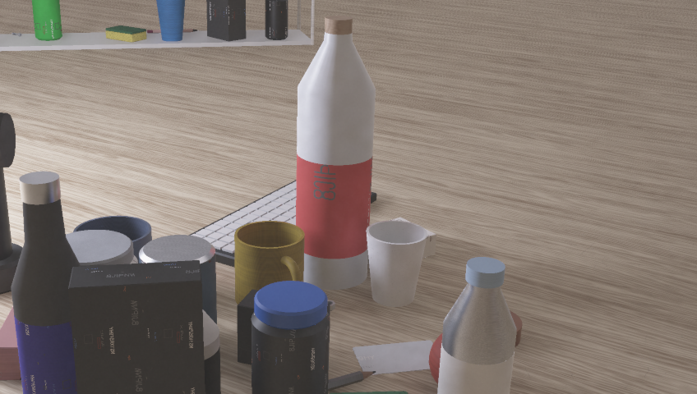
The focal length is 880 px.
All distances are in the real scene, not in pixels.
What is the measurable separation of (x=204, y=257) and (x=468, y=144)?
83.6cm

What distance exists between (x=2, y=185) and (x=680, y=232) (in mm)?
892

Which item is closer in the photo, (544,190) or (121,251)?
(121,251)

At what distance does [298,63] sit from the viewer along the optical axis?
2165 millimetres

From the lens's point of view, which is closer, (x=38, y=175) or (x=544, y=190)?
(x=38, y=175)

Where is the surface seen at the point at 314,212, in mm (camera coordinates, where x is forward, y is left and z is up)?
(1002, 39, -17)

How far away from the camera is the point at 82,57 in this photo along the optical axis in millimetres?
2143

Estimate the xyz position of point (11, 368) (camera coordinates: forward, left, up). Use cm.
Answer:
(82.8, 31.9, -16.3)

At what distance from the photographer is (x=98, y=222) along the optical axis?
3.334ft

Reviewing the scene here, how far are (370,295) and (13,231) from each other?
490mm

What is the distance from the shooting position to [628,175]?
1.457 meters

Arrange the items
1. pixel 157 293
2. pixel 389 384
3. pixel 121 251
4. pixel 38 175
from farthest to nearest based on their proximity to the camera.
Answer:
pixel 389 384 → pixel 121 251 → pixel 38 175 → pixel 157 293

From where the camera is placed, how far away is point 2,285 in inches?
38.87

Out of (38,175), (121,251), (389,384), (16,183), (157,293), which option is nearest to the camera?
(157,293)

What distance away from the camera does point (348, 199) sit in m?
0.995

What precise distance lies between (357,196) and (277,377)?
0.350 meters

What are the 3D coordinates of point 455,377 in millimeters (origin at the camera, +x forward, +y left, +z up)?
(699, -85, -144)

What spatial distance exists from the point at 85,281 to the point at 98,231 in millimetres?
197

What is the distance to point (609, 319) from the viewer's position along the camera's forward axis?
3.236ft

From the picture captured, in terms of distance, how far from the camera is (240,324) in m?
0.859

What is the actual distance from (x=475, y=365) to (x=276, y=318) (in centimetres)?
16.0

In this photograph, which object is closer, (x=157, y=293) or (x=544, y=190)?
(x=157, y=293)

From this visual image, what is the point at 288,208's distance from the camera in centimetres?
122.2
